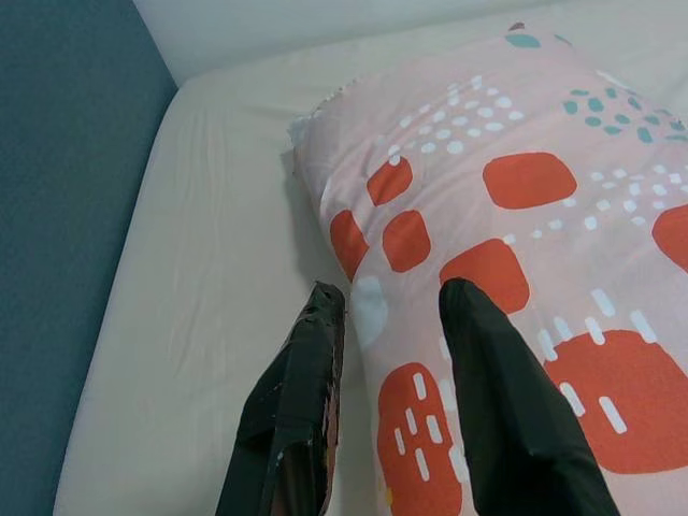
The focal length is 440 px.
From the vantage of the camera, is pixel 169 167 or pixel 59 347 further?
pixel 169 167

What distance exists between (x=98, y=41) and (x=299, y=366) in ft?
2.451

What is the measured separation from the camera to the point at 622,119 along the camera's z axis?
1.095 ft

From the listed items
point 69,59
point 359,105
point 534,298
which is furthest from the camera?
point 69,59

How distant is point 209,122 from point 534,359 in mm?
770

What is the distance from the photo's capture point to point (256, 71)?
2.726 ft

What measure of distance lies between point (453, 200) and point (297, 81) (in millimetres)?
573

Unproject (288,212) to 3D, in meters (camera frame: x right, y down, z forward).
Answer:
(-0.078, -0.059, 0.582)

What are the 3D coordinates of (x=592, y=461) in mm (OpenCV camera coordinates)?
(34, 28, 60)

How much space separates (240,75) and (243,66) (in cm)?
3.3

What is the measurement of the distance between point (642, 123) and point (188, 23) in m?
0.778

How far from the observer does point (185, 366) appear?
0.470 m

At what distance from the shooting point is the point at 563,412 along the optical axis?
0.065 m

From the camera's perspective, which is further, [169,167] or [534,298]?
[169,167]

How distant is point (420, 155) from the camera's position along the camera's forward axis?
1.179 ft

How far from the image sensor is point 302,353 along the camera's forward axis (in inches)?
3.03

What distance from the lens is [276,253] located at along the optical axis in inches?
21.38

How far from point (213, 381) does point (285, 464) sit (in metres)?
0.426

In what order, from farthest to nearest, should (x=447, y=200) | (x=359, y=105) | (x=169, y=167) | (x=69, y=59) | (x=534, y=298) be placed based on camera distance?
(x=169, y=167), (x=69, y=59), (x=359, y=105), (x=447, y=200), (x=534, y=298)

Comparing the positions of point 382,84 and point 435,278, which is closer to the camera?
point 435,278

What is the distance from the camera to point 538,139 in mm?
331

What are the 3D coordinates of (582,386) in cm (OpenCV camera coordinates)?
(11.9, 6.6, 21.9)

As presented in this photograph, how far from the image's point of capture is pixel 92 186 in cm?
57.9
